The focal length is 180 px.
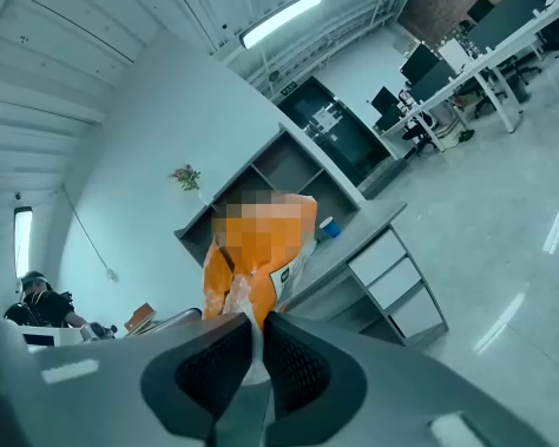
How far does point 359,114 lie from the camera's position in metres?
3.36

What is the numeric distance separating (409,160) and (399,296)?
3769 mm

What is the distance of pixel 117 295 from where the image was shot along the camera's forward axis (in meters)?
1.24

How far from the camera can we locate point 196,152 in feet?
3.36

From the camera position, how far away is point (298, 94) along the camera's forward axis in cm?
346.3

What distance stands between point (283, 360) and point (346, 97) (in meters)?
4.53

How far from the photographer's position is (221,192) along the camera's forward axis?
0.93 meters

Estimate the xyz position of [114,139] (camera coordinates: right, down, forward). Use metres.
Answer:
(-1.369, -0.731, 1.065)

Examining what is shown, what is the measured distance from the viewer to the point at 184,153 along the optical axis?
3.384ft

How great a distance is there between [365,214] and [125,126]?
5.964 feet

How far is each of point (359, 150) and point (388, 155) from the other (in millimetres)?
695

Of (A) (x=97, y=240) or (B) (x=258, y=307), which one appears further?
(A) (x=97, y=240)

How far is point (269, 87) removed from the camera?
2766mm

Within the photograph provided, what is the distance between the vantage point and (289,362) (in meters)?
0.08

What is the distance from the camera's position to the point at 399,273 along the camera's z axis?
24.32 inches

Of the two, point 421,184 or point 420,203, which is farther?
point 421,184

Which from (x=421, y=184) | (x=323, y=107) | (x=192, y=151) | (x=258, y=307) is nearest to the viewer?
(x=258, y=307)

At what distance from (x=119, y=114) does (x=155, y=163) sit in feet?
2.29

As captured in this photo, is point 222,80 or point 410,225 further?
point 410,225

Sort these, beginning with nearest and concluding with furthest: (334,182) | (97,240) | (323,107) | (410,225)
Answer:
(334,182)
(97,240)
(410,225)
(323,107)

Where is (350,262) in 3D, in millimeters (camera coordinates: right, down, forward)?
(258, 138, 616)

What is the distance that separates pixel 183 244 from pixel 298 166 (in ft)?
2.73

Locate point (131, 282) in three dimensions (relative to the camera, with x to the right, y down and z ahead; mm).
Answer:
(-1281, 514, 1201)
